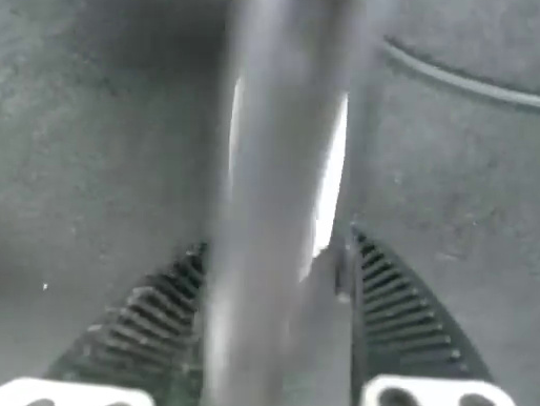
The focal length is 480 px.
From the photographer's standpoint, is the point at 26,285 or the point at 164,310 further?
the point at 26,285

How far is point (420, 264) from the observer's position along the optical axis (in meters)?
0.160

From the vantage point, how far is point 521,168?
0.136 meters

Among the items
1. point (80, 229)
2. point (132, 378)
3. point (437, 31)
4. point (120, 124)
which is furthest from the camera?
point (80, 229)

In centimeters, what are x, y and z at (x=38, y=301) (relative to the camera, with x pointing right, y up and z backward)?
(-8.6, -3.6, -18.1)

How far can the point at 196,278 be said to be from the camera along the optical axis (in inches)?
4.37

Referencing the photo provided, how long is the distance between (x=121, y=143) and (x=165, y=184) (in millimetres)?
18

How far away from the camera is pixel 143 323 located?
97mm

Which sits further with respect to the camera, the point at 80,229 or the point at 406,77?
the point at 80,229

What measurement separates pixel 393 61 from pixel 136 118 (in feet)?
0.236

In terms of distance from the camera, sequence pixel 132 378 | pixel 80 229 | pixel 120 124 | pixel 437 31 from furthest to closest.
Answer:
pixel 80 229, pixel 120 124, pixel 437 31, pixel 132 378

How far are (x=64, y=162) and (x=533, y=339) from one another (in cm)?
17.3

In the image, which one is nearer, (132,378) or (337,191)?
(132,378)

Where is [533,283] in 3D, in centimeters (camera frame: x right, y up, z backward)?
(8.8, -2.7, -16.1)

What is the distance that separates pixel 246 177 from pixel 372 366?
65mm

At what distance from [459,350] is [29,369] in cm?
18.4

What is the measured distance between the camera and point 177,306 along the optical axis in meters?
0.102

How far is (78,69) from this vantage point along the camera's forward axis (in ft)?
0.418

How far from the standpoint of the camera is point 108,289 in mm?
176

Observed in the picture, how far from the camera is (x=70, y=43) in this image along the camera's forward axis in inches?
4.85

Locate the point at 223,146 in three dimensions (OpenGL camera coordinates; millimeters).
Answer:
(-14, 16, -138)

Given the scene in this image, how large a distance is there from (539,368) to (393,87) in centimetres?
13.3

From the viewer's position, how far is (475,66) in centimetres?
12.0
